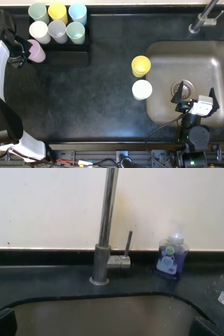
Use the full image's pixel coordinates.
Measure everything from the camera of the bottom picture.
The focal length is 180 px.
[INFO] the soap bottle located at 171,258 separation from fingertips: 439 mm
[INFO] Euclidean distance to the tap located at 106,225 from fingertips: 306 mm
